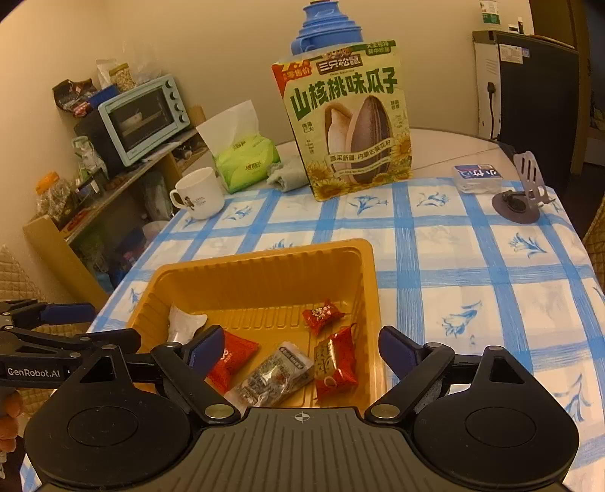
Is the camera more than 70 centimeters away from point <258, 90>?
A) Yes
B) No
A

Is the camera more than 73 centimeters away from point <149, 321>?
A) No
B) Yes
A

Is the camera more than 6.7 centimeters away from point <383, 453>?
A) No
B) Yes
A

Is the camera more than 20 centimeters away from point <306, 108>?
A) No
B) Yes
B

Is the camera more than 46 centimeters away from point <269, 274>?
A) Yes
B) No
B

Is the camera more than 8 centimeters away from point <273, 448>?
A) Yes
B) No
B

